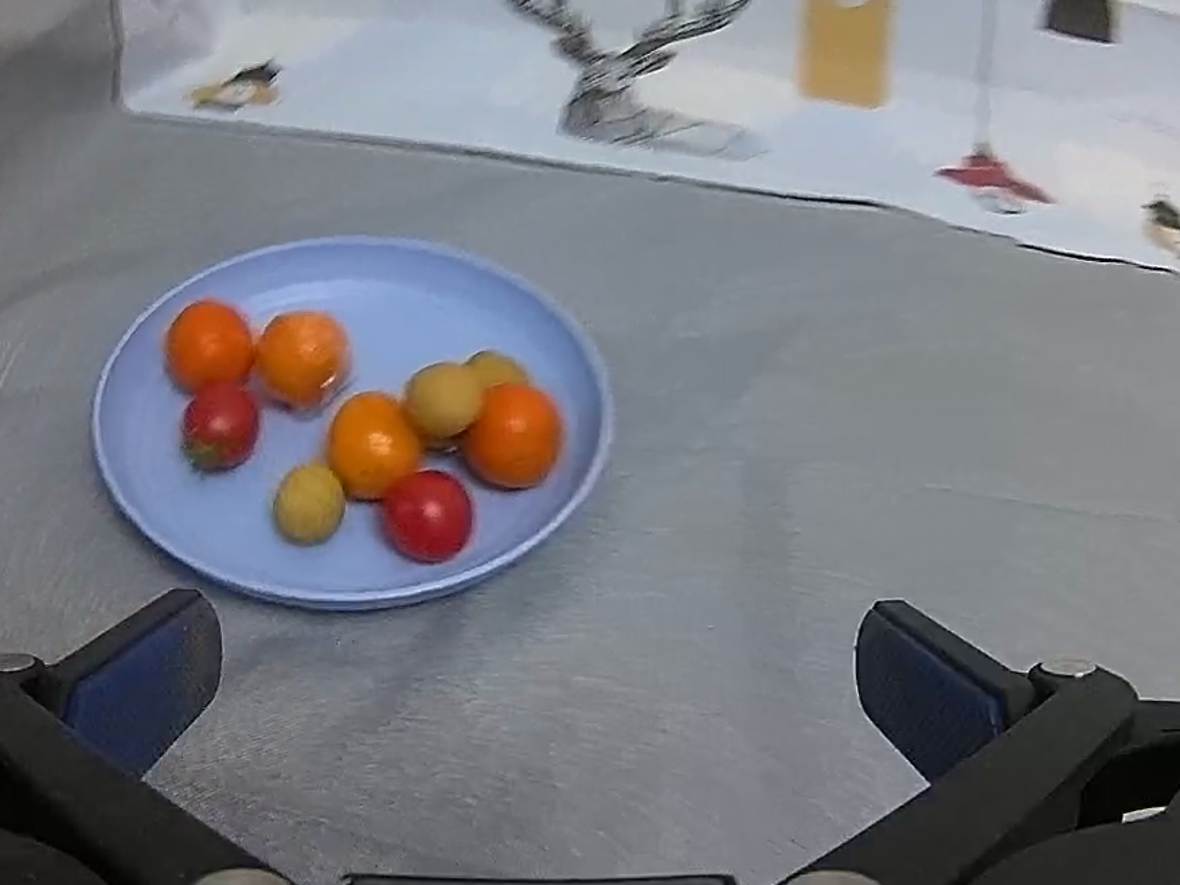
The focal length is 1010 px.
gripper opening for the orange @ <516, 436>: 32 millimeters
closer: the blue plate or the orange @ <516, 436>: The orange
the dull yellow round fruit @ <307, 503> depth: 337 millimeters
